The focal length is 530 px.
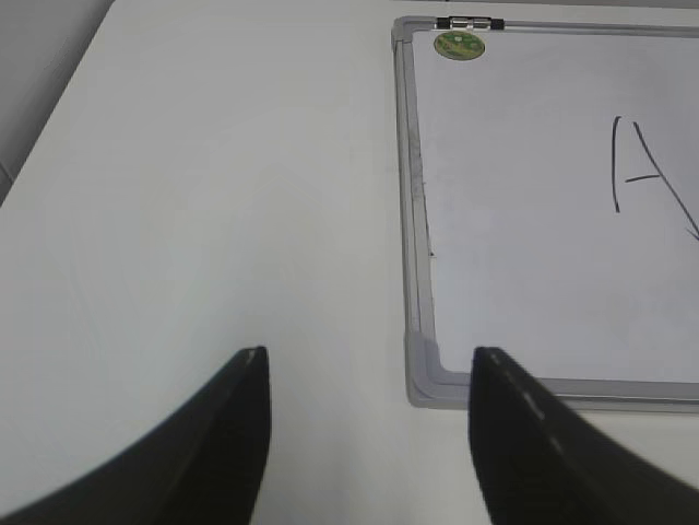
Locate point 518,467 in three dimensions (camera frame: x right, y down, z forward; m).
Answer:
(0.027, 0.036, 0.089)

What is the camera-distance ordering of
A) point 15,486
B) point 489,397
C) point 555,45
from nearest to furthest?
point 489,397
point 15,486
point 555,45

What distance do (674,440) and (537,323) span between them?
0.355 ft

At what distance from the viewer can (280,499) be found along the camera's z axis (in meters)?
0.30

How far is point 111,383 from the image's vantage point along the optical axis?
13.26 inches

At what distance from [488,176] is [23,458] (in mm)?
399

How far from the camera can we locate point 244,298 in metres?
0.39

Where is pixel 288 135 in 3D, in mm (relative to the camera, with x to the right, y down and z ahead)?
(-60, -105, 501)

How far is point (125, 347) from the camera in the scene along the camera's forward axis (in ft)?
1.16

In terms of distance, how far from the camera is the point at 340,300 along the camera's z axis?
390 mm

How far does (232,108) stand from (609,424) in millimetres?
411

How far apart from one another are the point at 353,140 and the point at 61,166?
251 millimetres

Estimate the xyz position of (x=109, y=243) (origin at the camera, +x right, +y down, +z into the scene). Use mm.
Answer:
(-182, -3, 405)

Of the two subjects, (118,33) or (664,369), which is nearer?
(664,369)

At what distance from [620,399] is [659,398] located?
2.6 cm

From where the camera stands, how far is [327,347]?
1.198ft

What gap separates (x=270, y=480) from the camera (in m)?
0.31

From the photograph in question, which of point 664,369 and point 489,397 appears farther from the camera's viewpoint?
point 664,369

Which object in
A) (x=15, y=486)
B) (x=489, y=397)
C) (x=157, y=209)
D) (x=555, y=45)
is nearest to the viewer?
(x=489, y=397)

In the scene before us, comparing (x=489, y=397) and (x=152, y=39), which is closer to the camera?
(x=489, y=397)

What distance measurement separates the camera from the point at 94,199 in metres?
0.43

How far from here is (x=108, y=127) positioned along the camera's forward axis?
1.592 feet

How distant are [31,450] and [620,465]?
333mm
